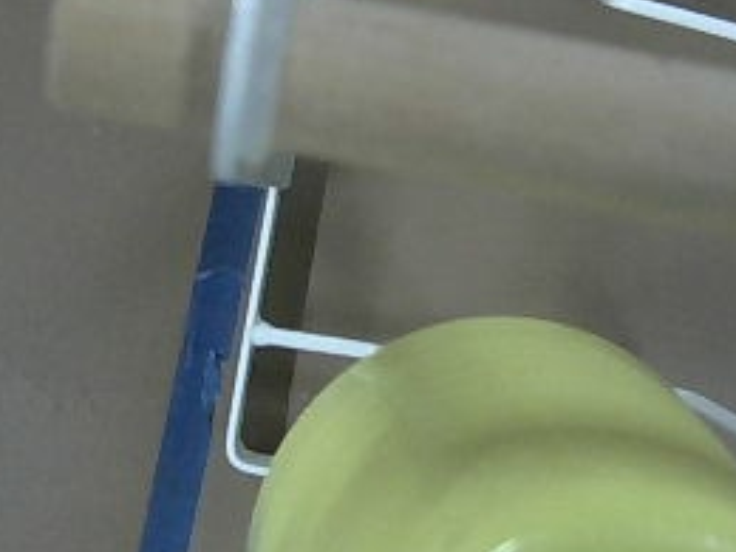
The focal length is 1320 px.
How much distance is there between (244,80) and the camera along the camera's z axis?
9.9 centimetres

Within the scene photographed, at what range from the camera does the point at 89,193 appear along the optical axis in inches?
10.75

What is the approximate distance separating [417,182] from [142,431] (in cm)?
7.6

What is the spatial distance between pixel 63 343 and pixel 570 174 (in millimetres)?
190

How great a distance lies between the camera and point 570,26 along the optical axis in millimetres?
273

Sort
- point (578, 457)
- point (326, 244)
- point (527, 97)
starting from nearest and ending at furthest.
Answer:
point (527, 97), point (578, 457), point (326, 244)

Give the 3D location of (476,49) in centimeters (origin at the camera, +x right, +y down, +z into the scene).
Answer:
(0.8, -1.8, 10.1)

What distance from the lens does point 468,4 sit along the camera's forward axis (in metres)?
0.272

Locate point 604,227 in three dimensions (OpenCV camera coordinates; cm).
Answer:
(5.0, -1.0, 27.6)

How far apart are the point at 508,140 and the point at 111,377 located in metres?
0.187

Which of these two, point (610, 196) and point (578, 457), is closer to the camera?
point (610, 196)

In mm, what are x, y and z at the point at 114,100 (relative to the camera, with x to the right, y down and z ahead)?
(-20, -14, 103)

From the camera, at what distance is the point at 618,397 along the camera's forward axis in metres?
0.153

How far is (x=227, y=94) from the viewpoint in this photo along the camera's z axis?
0.099 metres

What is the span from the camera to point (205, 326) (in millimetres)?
275

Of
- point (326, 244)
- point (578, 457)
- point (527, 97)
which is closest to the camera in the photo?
point (527, 97)

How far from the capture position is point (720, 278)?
0.277 m

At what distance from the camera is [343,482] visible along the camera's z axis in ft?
0.517

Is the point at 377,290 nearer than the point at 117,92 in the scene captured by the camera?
No

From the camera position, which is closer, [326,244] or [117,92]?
[117,92]

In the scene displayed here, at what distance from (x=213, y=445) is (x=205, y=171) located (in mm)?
57

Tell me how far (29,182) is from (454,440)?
0.156 m
